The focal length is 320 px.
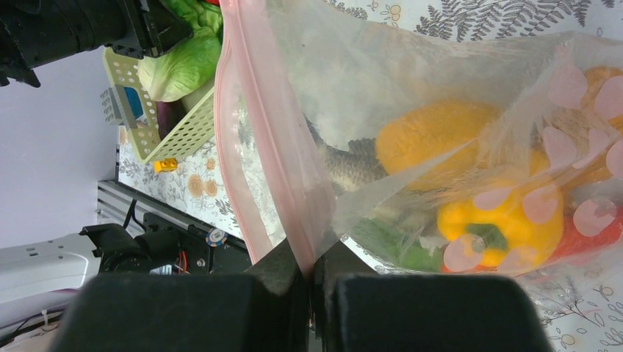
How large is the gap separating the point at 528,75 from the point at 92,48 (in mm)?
423

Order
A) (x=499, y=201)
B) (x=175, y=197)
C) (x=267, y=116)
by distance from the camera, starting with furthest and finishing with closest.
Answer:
1. (x=175, y=197)
2. (x=499, y=201)
3. (x=267, y=116)

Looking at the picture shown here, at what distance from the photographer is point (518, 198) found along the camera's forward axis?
23.6cm

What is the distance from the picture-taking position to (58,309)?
0.706 metres

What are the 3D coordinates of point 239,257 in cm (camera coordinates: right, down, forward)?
(-11.5, 12.0, 48.9)

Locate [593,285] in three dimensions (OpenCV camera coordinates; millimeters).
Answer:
(235, 89, 264)

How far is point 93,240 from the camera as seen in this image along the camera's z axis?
1.464 feet

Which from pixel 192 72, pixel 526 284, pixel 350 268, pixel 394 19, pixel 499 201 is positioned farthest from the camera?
pixel 192 72

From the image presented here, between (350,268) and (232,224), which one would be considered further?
(232,224)

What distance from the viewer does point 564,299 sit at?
0.905 feet

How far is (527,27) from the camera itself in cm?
27.4

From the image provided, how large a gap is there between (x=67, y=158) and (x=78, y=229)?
0.564 feet

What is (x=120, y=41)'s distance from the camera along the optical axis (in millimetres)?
362

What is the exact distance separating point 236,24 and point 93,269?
1.509ft

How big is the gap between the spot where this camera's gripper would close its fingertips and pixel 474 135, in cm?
18.4

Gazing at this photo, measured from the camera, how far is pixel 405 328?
0.098 feet

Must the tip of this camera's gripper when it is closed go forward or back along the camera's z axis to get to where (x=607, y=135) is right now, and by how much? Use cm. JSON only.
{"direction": "forward", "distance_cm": 9.0}

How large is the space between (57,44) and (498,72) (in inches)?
16.04

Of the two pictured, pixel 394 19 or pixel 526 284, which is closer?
pixel 526 284

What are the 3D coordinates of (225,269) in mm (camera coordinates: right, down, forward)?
(-144, 145, 510)

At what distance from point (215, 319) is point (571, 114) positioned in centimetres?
31.1

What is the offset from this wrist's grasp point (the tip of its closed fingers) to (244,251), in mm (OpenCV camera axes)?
(-107, 92, 339)

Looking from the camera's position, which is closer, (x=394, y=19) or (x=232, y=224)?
(x=394, y=19)

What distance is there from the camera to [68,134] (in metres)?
0.656

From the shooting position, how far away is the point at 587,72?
24.9cm

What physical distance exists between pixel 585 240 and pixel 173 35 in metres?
0.470

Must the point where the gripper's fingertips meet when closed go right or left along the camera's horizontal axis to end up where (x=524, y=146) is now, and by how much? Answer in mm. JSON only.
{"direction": "right", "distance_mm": 169}
